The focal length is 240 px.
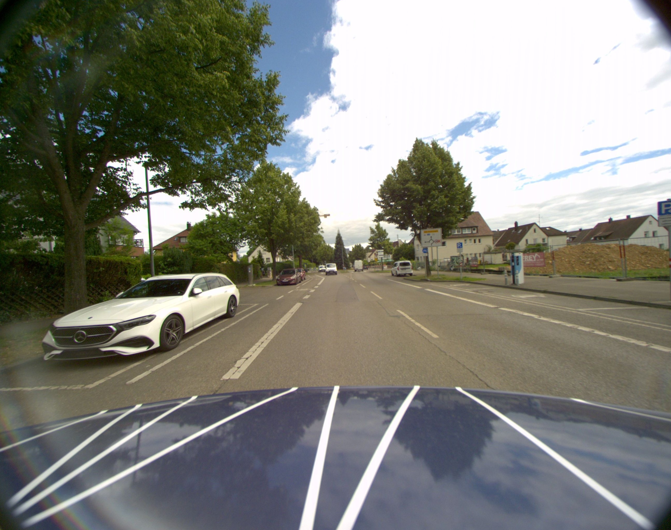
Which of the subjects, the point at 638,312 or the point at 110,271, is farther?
the point at 110,271

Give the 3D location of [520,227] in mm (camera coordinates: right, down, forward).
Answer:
(44471, -9081, 56736)

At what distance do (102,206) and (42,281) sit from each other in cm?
314

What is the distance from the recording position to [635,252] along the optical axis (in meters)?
24.8

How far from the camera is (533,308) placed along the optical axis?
297 inches

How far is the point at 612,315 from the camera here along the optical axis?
6.25 meters

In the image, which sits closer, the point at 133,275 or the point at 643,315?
the point at 643,315

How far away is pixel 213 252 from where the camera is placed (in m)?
20.7

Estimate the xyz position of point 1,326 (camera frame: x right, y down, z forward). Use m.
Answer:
(-10.03, 1.86, 7.19)

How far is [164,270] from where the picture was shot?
1808 cm

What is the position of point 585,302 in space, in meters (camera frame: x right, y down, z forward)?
(8.80, 1.31, 8.27)

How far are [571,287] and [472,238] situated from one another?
4621 cm

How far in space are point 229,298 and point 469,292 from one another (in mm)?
11205

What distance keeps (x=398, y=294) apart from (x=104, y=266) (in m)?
13.6

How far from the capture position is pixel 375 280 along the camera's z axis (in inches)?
929

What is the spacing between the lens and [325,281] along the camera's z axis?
25.3m

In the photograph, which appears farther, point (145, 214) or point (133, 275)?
point (133, 275)

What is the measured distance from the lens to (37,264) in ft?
26.0

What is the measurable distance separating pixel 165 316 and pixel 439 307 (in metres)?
7.95

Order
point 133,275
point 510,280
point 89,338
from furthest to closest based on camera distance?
1. point 510,280
2. point 133,275
3. point 89,338

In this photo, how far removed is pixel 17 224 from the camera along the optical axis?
777 centimetres

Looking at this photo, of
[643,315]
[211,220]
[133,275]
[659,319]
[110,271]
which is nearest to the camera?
[659,319]

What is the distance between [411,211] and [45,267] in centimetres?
2125
